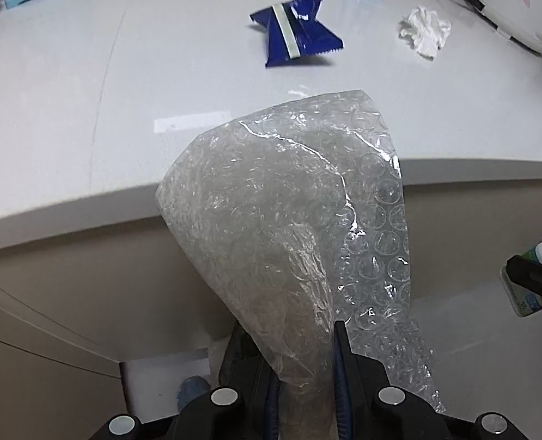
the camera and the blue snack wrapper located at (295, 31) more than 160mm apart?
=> Yes
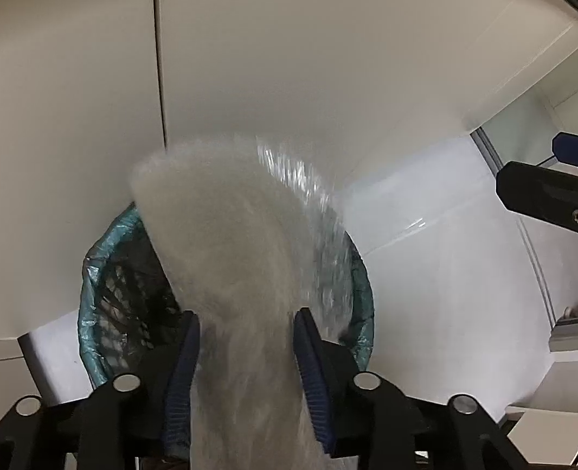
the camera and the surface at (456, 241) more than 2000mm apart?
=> No
